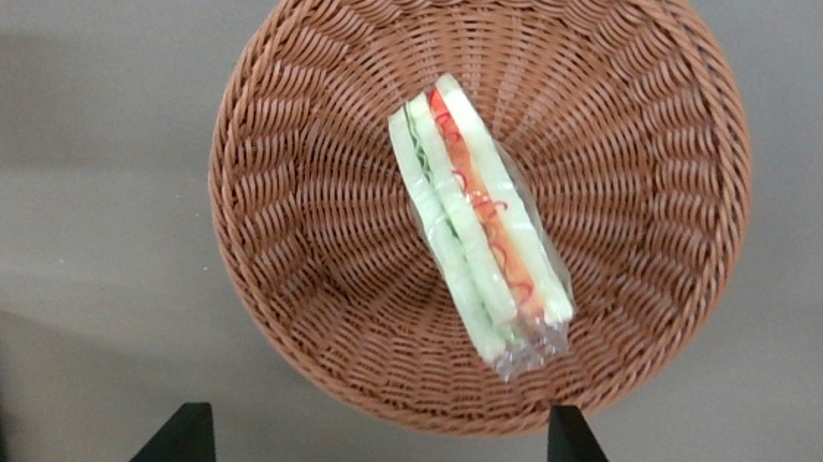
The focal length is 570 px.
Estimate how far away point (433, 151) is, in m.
0.295
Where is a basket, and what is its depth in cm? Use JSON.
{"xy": [322, 298], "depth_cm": 37.0}
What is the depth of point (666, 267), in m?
0.333
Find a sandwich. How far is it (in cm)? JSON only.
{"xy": [474, 223], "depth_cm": 27.1}
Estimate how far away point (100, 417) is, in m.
0.438
